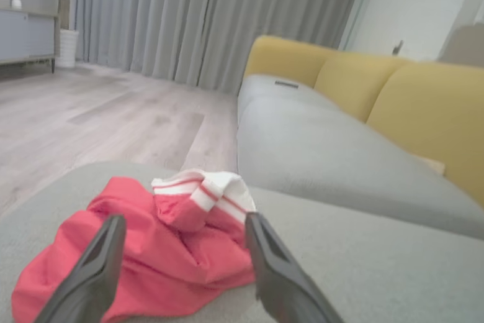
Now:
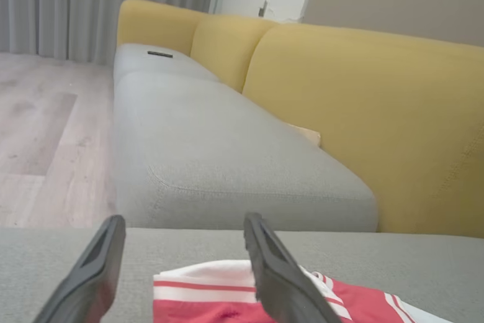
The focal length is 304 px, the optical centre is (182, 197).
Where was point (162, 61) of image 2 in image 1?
[288, 90]
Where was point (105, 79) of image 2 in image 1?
[228, 104]
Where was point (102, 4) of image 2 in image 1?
[235, 40]
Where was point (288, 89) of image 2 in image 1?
[415, 123]
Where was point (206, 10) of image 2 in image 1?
[336, 46]
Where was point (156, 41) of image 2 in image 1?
[284, 73]
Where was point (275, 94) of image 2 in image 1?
[401, 126]
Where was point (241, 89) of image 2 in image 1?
[365, 120]
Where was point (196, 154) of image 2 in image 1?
[320, 159]
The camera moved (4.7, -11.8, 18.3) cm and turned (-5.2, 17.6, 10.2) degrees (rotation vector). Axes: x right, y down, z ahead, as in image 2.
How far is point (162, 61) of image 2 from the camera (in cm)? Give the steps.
Match in image 1: (288, 90)
Lens distortion: small
With the camera's turn undone = (288, 90) rotated by (5.2, -17.6, -10.2) degrees = (171, 55)
Disparity in x = 171 - 162 = 9 px, too small to triangulate
Estimated depth: about 167.1 cm
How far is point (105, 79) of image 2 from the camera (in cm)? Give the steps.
Match in image 1: (228, 104)
Lens distortion: small
With the camera's turn undone = (228, 104) rotated by (5.2, -17.6, -10.2) degrees = (114, 73)
Disparity in x = 114 - 105 = 9 px, too small to triangulate
Estimated depth: about 269.6 cm
